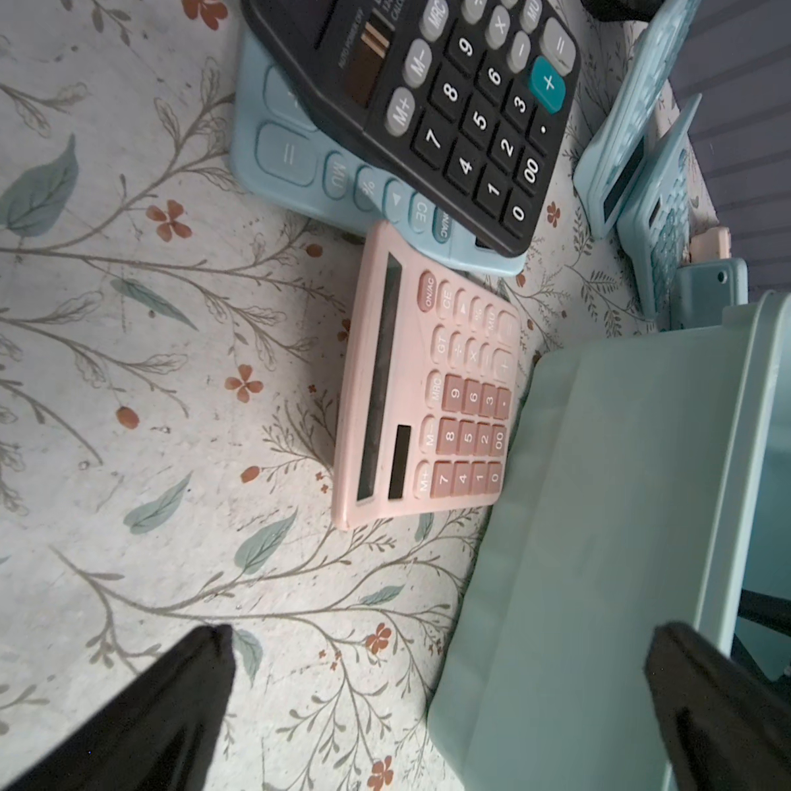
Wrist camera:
Operator: Suppose someone exchanges the positions of the pink calculator at [432, 347] and the blue calculator at [292, 166]; where would the pink calculator at [432, 347] sit relative to the blue calculator at [292, 166] in the photo, right or left?
Robot: left
Operator: If you number the objects in this photo along a horizontal line so that the pink calculator at [432, 347] gets a smaller number than the blue calculator at [292, 166], do you start counting from the left or right?
Robot: right
